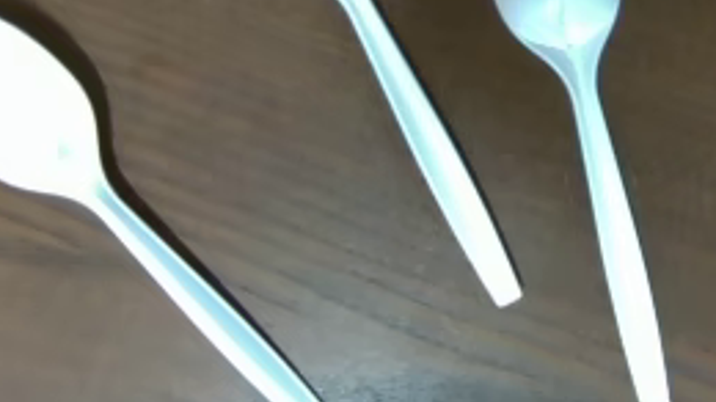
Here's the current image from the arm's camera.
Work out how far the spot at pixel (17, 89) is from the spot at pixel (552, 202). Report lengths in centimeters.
16
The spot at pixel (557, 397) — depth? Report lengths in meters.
0.26
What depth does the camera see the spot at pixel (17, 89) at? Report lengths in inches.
11
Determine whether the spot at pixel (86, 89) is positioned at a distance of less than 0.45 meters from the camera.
Yes.
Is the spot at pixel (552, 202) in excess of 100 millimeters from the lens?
Yes.
